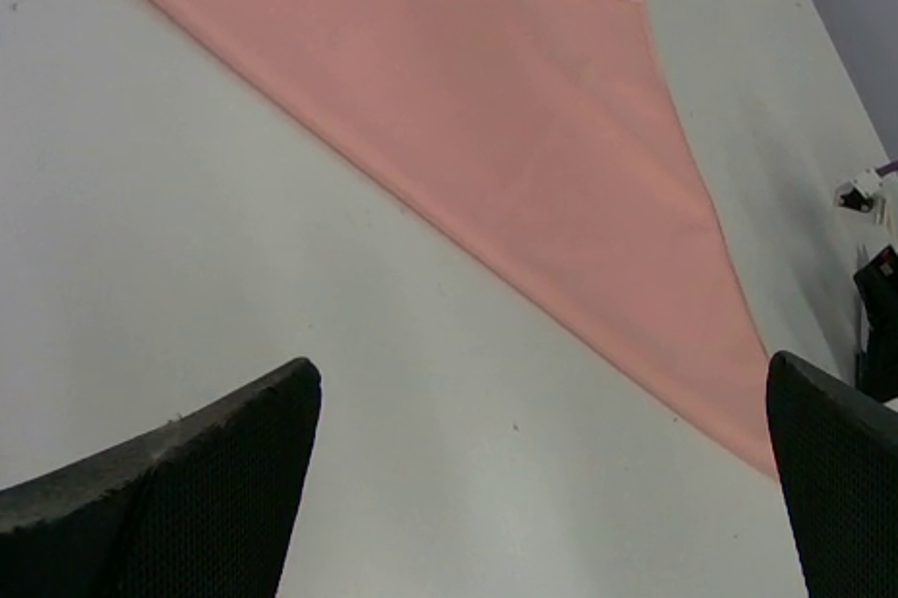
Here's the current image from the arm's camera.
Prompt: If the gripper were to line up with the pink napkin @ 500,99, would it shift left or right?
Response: Left.

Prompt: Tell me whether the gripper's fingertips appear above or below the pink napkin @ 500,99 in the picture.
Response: Below.

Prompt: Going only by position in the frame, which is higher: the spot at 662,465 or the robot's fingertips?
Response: The robot's fingertips.

